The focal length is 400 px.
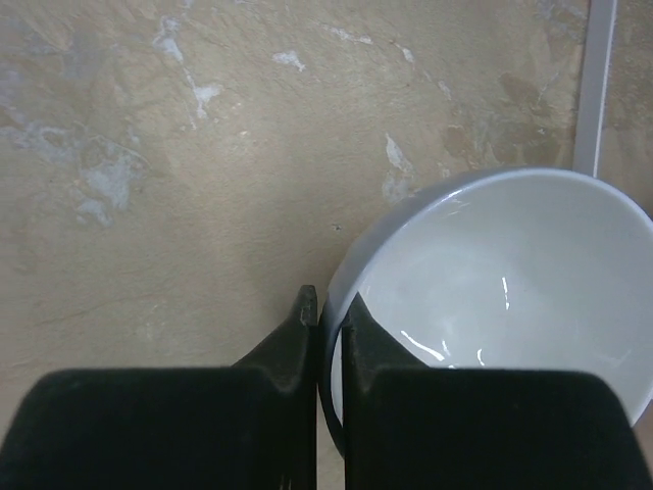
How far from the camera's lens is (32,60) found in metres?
0.155

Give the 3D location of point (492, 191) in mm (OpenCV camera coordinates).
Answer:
(57, -21, 142)

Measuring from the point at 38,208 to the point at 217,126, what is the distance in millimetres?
80

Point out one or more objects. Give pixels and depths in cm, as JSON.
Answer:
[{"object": "white bowl", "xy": [500, 296], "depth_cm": 17.0}]

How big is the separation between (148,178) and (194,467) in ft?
0.520

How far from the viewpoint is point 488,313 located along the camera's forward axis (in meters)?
0.171

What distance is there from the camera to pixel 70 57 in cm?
15.7

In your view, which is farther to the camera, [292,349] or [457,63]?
[457,63]

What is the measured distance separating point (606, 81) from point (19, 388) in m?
0.296

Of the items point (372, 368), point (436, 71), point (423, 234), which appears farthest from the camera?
point (436, 71)

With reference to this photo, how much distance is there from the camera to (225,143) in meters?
0.168

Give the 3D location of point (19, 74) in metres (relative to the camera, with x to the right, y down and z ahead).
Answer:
(-0.123, -0.069, 0.155)

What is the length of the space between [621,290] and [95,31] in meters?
0.230

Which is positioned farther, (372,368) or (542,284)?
(542,284)

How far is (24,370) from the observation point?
0.552 ft

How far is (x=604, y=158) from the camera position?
0.630ft

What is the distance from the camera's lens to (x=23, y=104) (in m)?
0.157

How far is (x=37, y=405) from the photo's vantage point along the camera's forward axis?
0.108ft
